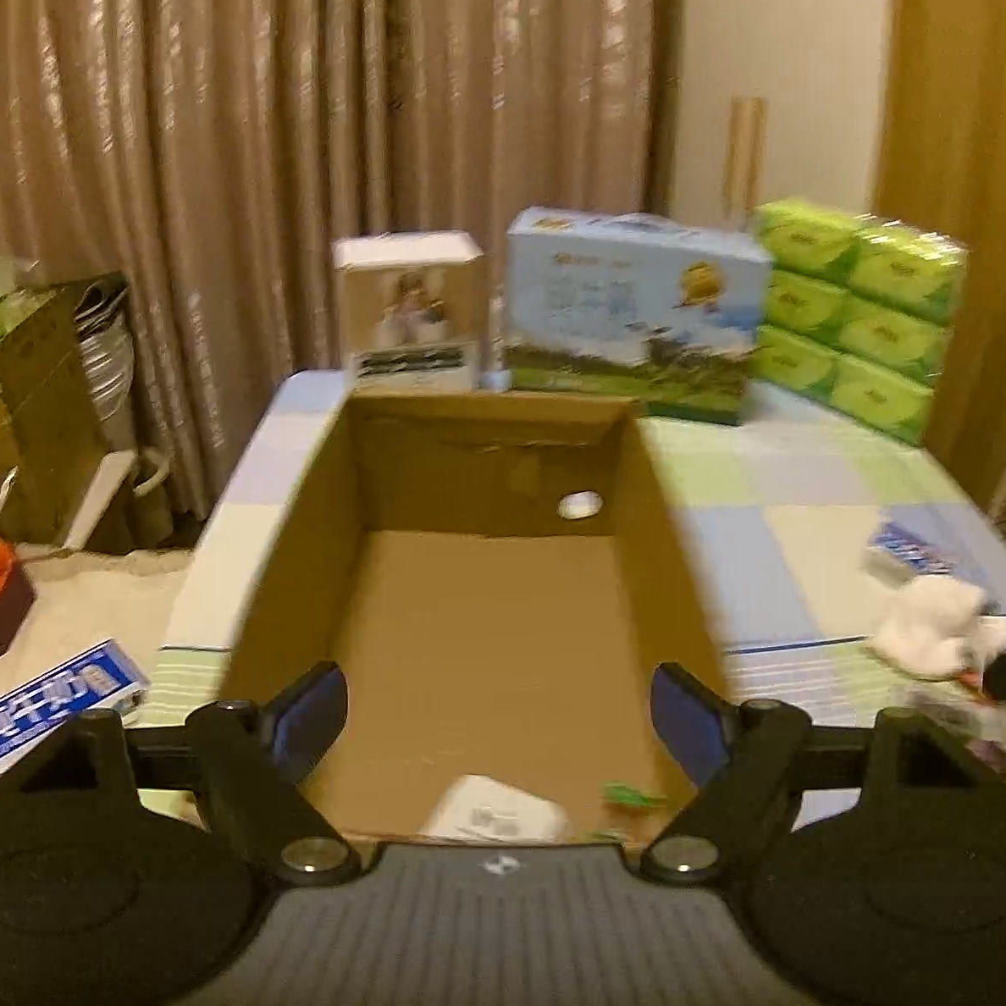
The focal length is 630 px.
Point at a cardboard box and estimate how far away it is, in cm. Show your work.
Location: (411, 292)
Edge pixels: (339, 318), (487, 308)
Apparent size = sqrt((487 - 339)^2 + (318 - 308)^2) = 148 px
Actual size: about 14.5 cm
Distance = focal length * actual size / apparent size = 630 * 14.5 / 148 = 61.7 cm
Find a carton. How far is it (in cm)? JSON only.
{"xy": [646, 307], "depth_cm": 62.6}
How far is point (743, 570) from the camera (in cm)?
49.9
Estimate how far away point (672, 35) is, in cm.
113.1
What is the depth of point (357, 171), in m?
1.271
